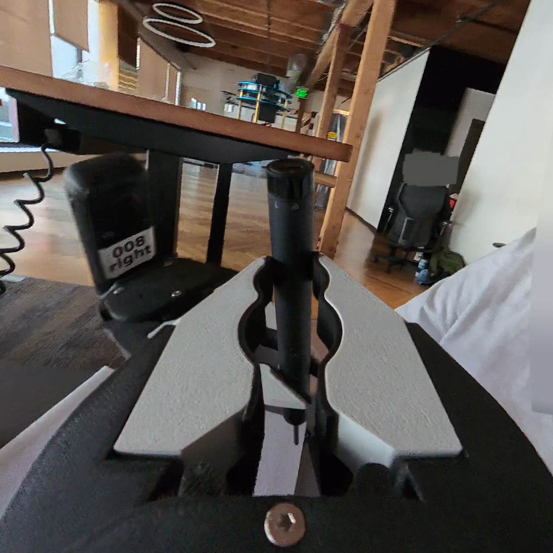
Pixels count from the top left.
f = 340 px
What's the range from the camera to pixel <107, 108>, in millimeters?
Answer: About 634 millimeters.
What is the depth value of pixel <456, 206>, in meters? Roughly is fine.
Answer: About 3.78 meters.
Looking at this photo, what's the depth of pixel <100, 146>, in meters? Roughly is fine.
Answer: About 0.86 meters.
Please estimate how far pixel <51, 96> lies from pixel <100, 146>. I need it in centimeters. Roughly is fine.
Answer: About 24 centimeters.
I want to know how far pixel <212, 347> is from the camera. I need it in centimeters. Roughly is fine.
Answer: About 9 centimeters.
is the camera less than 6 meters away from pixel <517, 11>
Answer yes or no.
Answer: Yes.
